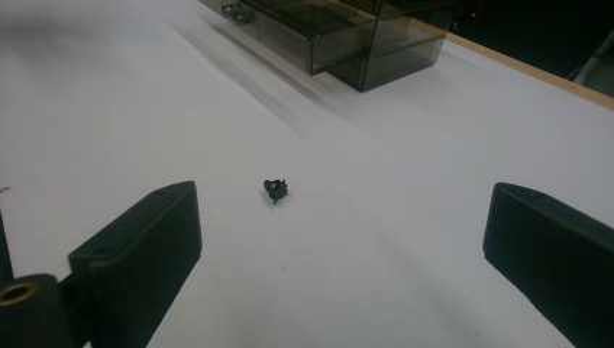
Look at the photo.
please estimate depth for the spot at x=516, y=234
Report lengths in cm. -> Looks like 8.2 centimeters.
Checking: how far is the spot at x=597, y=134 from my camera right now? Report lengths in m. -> 0.303 meters or so.
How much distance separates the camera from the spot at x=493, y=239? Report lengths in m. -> Approximately 0.090 meters.
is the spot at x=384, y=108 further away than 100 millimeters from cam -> yep
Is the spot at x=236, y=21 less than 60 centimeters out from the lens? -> yep
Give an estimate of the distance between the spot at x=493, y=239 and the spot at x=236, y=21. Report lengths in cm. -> Around 30.2 centimeters, point to point.
